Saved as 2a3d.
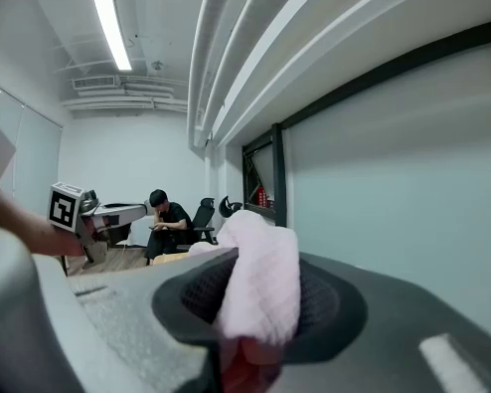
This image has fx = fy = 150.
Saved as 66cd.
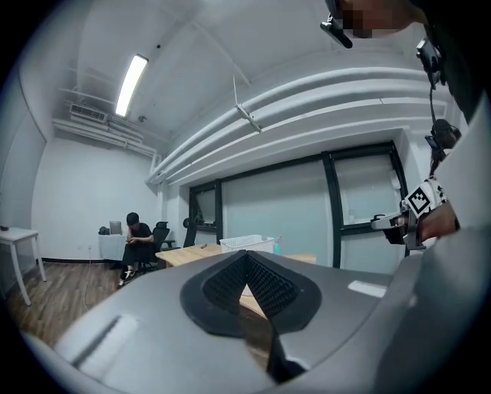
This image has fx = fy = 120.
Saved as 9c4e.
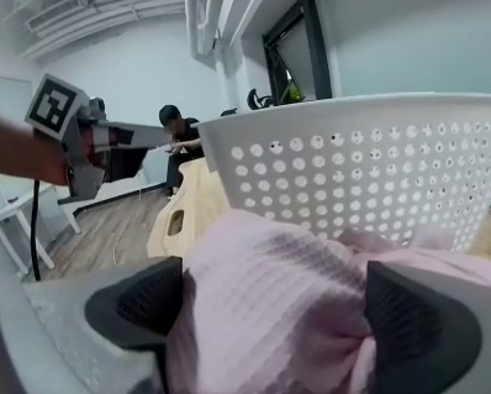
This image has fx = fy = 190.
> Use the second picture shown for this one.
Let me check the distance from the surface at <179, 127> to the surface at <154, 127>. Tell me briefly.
2.2 ft or so.
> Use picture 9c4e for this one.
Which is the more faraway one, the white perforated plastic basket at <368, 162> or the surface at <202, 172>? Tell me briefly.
Looks like the surface at <202, 172>.
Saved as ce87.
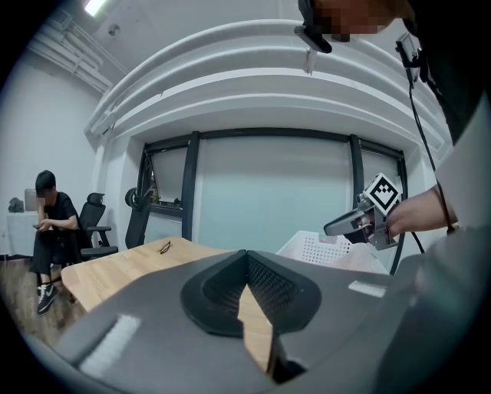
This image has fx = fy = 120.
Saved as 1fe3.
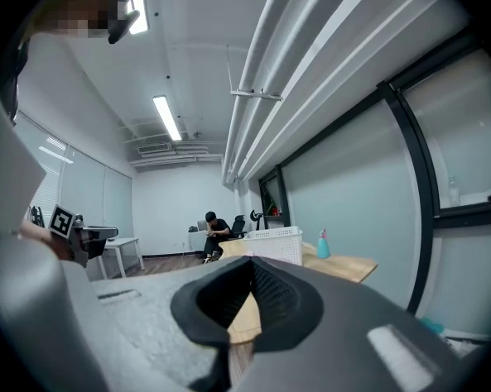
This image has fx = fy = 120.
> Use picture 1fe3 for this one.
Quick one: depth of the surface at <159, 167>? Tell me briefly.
11.9 ft from the camera.
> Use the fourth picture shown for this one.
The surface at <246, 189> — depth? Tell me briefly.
Approximately 3.7 ft.
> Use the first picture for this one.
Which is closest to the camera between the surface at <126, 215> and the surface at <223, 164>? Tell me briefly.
That would be the surface at <126, 215>.
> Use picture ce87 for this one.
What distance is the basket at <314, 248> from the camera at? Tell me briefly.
Maybe 1.5 ft.
